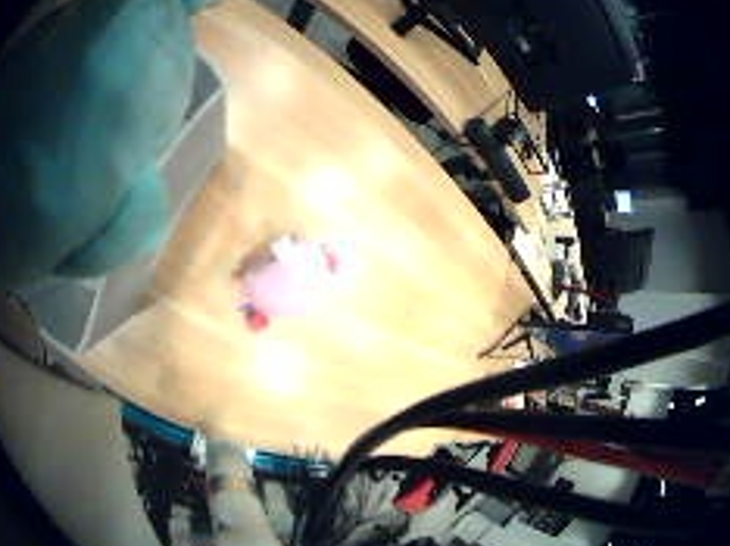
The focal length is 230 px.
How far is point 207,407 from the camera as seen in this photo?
1.105 ft

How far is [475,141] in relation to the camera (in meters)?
0.471

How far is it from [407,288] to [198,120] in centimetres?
47.4

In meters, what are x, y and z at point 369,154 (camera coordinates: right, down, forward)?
(0.008, -0.240, 0.433)

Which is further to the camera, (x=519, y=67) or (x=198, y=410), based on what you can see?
(x=519, y=67)

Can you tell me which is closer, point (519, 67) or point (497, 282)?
point (519, 67)

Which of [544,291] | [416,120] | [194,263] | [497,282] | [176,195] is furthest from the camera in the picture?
[544,291]

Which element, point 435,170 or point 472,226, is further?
point 472,226

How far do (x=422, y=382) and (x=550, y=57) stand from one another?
886 millimetres

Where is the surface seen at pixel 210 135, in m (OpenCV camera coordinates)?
(-0.193, -0.159, 0.221)

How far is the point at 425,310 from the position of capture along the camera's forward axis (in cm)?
55.5

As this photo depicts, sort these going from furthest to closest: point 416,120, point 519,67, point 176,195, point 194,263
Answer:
point 416,120 > point 519,67 > point 194,263 > point 176,195

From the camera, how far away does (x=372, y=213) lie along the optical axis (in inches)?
17.85

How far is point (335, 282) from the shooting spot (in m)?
0.432

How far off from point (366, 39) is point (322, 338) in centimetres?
61.2

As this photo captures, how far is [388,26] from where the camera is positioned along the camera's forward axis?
33.8 cm

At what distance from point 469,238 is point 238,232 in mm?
568

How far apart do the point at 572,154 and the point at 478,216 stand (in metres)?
1.814

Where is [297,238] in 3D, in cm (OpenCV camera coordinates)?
(-11.5, -5.6, 38.8)

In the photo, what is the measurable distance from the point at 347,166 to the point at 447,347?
0.525m

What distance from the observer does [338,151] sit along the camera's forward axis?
400mm

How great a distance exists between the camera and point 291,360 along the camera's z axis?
0.408 m

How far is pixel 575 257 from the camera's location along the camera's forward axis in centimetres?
131.1
